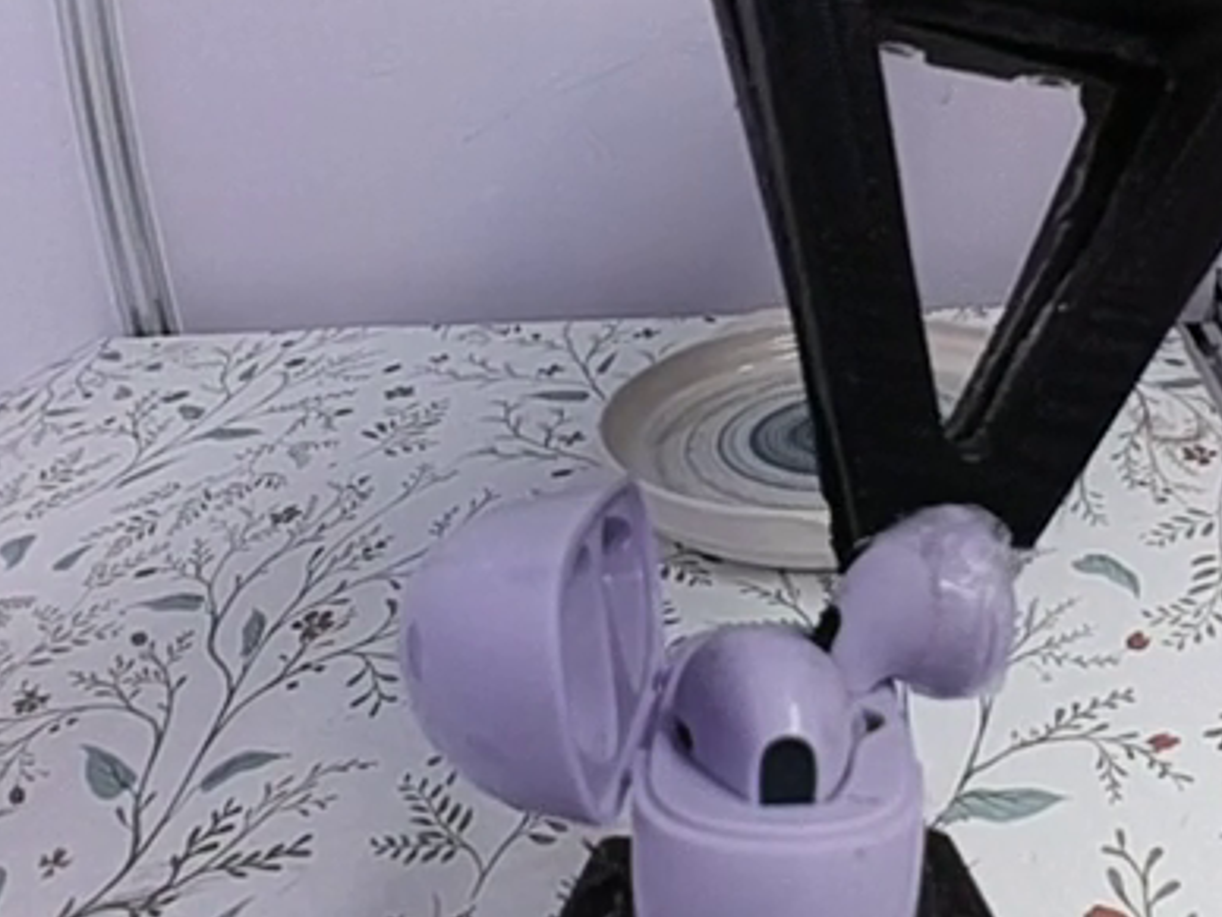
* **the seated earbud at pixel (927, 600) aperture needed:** 0.6 in.
